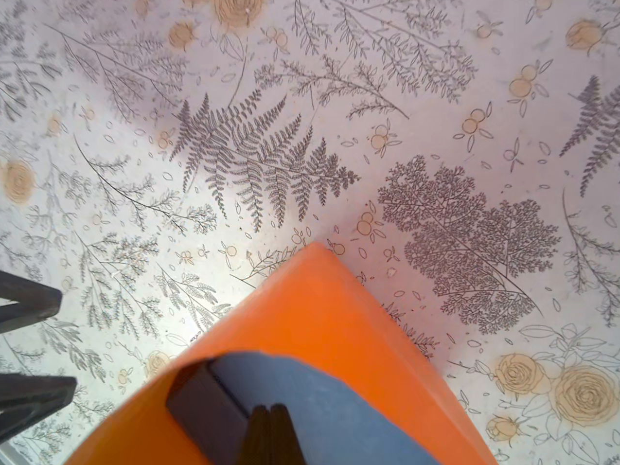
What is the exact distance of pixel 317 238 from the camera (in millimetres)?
260

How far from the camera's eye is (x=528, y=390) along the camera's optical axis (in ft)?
0.81

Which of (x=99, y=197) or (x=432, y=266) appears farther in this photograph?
(x=99, y=197)

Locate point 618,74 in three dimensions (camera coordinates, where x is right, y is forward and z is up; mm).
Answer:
(192, 235, 93)

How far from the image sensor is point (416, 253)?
25.2 centimetres

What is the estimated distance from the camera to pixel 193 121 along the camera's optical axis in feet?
0.88

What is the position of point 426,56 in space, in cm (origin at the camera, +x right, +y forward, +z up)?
(8.0, 24.6, 11.7)

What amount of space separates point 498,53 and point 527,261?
0.14m

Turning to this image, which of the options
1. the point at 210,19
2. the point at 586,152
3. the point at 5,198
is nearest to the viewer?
the point at 586,152

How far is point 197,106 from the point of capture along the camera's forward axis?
0.27 meters

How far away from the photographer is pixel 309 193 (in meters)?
0.26

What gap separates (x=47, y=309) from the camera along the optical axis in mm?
146

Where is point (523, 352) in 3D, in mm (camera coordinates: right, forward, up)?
(147, 248, -79)

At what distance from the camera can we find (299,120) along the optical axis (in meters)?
0.26

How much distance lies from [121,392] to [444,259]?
30.2cm

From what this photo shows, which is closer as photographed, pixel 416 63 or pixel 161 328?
pixel 416 63

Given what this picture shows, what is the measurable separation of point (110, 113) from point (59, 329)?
0.661 feet

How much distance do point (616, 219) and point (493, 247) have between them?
0.236 feet

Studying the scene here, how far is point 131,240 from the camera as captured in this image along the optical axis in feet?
0.91

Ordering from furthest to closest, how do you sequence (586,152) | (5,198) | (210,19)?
(5,198) > (210,19) > (586,152)

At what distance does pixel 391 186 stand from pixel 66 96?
0.982ft

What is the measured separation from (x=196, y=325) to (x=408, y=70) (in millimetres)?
252

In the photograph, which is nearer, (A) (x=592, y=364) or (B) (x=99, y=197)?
(A) (x=592, y=364)
